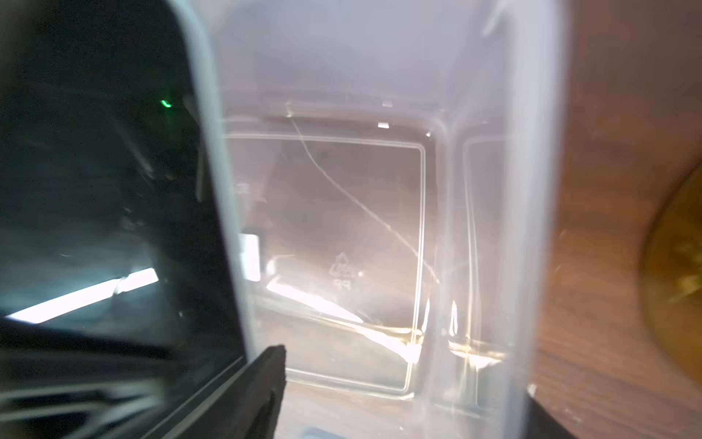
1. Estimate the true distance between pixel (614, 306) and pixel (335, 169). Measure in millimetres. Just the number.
169
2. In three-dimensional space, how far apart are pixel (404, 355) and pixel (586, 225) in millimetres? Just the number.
122
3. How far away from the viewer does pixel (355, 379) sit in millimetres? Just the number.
168
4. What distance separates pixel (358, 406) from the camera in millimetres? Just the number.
170
